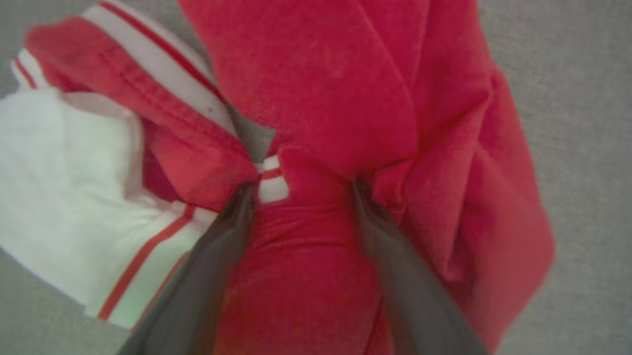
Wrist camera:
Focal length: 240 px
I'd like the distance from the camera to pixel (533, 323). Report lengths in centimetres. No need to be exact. Pixel (533, 323) sits about 10 centimetres away.
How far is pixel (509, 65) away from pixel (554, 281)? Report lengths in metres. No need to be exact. About 0.10 metres.
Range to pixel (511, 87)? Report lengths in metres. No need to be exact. The depth is 0.09 metres.
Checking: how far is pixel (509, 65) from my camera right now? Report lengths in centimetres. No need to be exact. Close to 9 centimetres.
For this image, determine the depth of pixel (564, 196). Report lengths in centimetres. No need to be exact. The camera is 10 centimetres from pixel (564, 196).
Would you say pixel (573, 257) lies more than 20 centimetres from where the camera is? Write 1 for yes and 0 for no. 0
